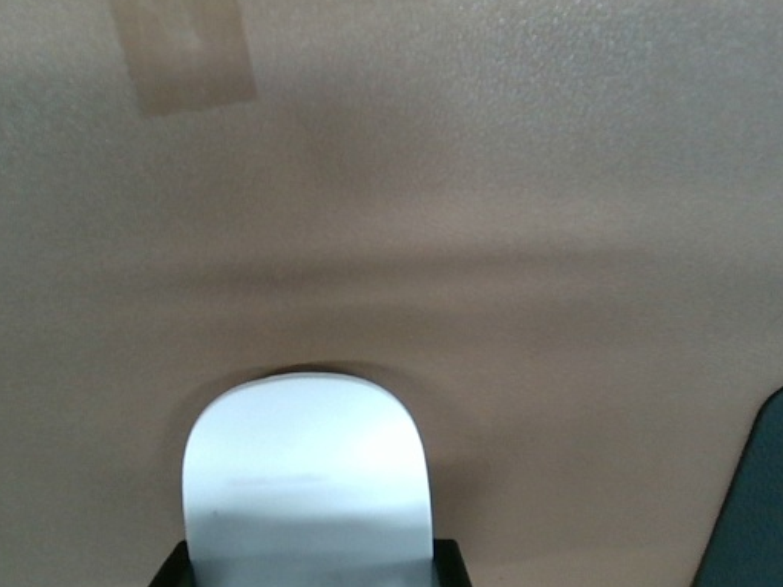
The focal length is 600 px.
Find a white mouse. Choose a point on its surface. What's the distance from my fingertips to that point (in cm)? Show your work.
Where the fingertips would meet: at (318, 566), depth ≈ 16.4 cm
White mouse: at (308, 512), depth ≈ 14.1 cm
Forward = object depth - fingertip depth = 14.1 - 16.4 = -2.3 cm
Right of the fingertips ≈ -0.1 cm
Down from the fingertips ≈ -2.2 cm
Distance = sqrt(forward^2 + right^2 + down^2) = sqrt((-2.3)^2 + (-0.1)^2 + (-2.2)^2) = 3.2 cm
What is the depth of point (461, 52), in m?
0.119
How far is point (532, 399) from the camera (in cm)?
15.0
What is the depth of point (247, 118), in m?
0.121
